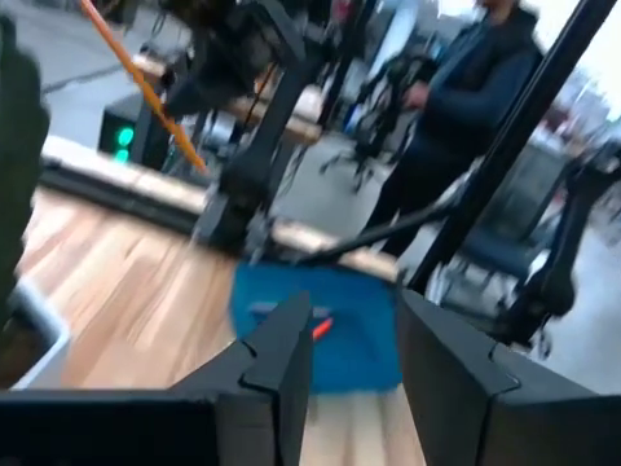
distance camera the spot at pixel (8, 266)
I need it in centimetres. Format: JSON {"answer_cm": 27}
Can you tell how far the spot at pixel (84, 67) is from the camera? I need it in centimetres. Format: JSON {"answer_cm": 349}
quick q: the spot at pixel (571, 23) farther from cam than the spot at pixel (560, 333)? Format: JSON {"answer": false}
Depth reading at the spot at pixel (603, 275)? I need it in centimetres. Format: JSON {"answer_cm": 438}
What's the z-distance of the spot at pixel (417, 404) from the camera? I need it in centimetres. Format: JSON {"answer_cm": 9}
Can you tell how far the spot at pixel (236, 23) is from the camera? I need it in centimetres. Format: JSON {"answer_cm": 44}
